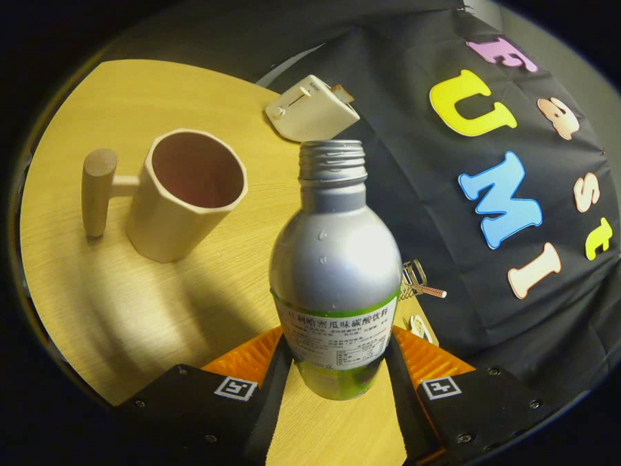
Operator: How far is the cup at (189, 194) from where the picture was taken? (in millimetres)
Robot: The depth is 199mm.
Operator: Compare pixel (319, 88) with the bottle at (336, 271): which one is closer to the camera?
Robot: It's the bottle at (336, 271).
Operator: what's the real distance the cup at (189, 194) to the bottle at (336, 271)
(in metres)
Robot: Roughly 0.189m in a straight line.
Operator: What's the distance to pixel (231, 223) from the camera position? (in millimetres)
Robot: 277mm, roughly.
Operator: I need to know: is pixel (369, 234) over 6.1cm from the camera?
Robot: Yes
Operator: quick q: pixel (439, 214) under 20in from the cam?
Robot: No
